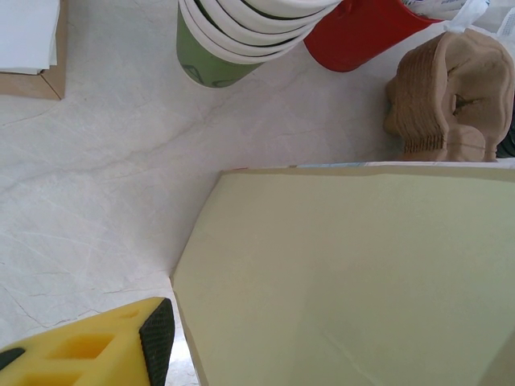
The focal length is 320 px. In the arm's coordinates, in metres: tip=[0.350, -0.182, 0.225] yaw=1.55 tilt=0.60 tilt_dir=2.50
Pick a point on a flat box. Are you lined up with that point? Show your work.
Flat box: pixel (28, 48)
Going straight down, the gripper lands at: (169, 238)
Offset right in the picture: about -0.092 m
Offset up in the picture: about 0.127 m
Picture right, in the arm's axes = (cos(yaw), sin(yaw)) = (cos(1.55), sin(1.55)) = (0.021, 1.000)
Picture up, in the arm's axes = (-sin(yaw), cos(yaw)) = (-1.000, 0.021)
Move = offset right * picture right + offset up * picture up = -0.092 * (0.021, 1.000) + 0.127 * (-1.000, 0.021) = (-0.129, -0.089) m
Target = tip + move = (0.350, -0.182) + (-0.129, -0.089) = (0.221, -0.271) m
Length of the move = sqrt((-0.129)^2 + (-0.089)^2) = 0.157 m
Lined up (within 0.02 m)? 0.157 >= 0.02, so no
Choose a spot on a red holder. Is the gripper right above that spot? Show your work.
Red holder: pixel (362, 36)
Going straight down, the gripper lands at: (169, 238)
Offset right in the picture: about 0.154 m
Offset up in the picture: about 0.174 m
Picture right, in the arm's axes = (cos(yaw), sin(yaw)) = (cos(1.55), sin(1.55)) = (0.021, 1.000)
Picture up, in the arm's axes = (-sin(yaw), cos(yaw)) = (-1.000, 0.021)
Move = offset right * picture right + offset up * picture up = 0.154 * (0.021, 1.000) + 0.174 * (-1.000, 0.021) = (-0.171, 0.158) m
Target = tip + move = (0.350, -0.182) + (-0.171, 0.158) = (0.179, -0.024) m
Length of the move = sqrt((-0.171)^2 + 0.158^2) = 0.233 m
Lined up (within 0.02 m)? 0.233 >= 0.02, so no
